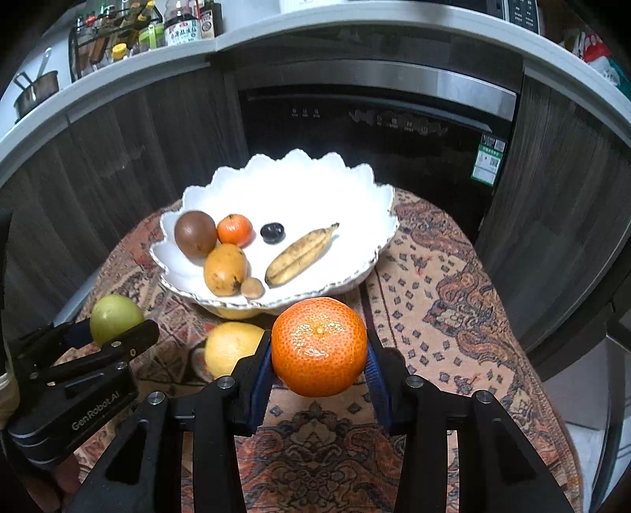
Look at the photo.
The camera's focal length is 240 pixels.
Give the depth of the surface at x=144, y=113 relative to the camera.
From where the picture was taken, the surface at x=144, y=113 is about 32.8 centimetres away.
What's the z-distance of the surface at x=355, y=352 from the camera?
The camera sees the surface at x=355, y=352 at a depth of 9.5 centimetres.
closest to cam between the surface at x=141, y=141 and the surface at x=314, y=276?
Of the surface at x=141, y=141 and the surface at x=314, y=276, the one in front from the camera's view is the surface at x=314, y=276.
is the camera less than 26 centimetres away from the surface at x=268, y=463
True or false?
True.
Say whether the surface at x=241, y=118 is located less than 90 centimetres from the camera that shot this. True or false?
True.
Distance from the surface at x=355, y=352 to the surface at x=144, y=113?
A string stretched from the surface at x=144, y=113 to the surface at x=355, y=352 would measure 57.5 centimetres.
Could you work out the distance between the surface at x=241, y=118 and the surface at x=176, y=377?
The distance separating the surface at x=241, y=118 and the surface at x=176, y=377 is roughly 59.5 centimetres.
